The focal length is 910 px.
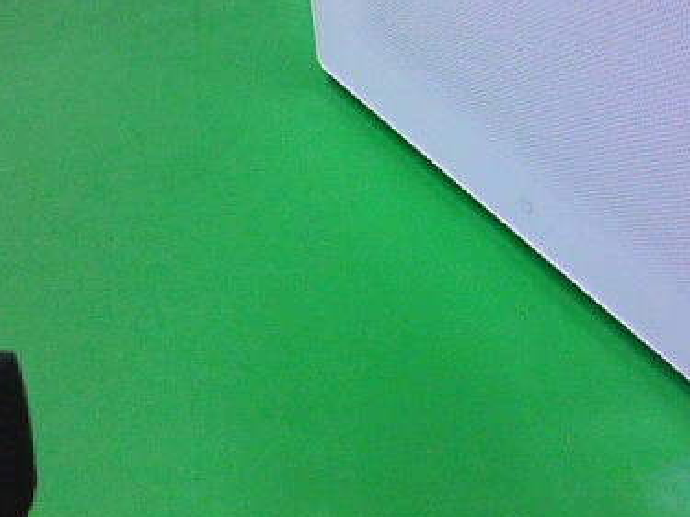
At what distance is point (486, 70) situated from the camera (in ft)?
1.32

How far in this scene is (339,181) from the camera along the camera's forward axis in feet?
1.64

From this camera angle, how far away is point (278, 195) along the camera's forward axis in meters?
0.50

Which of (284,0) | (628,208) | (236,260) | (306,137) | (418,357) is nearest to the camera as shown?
(628,208)

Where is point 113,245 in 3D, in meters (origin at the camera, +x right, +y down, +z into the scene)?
(-0.121, -0.007, 0.486)

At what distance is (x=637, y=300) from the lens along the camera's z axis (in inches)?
15.74

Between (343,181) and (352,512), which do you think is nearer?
(352,512)

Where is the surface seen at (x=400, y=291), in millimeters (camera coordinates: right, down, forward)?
(27, 16, 452)

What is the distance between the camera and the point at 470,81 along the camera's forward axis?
1.376 ft

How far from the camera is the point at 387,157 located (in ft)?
1.67

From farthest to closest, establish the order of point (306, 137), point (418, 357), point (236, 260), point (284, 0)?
point (284, 0), point (306, 137), point (236, 260), point (418, 357)

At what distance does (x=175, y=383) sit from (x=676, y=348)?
0.23 m

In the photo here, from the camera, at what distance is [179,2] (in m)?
0.61

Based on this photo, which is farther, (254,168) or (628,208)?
(254,168)

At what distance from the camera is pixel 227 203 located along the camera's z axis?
0.50 meters

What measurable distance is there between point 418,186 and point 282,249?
8.2cm

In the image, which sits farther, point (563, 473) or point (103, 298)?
point (103, 298)

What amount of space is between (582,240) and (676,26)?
13.4cm

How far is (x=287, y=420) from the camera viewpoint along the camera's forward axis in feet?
1.36

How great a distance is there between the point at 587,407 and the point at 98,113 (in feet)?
1.09

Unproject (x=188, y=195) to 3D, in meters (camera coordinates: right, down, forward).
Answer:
(-0.086, -0.035, 0.502)

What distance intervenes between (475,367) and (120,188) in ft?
0.73
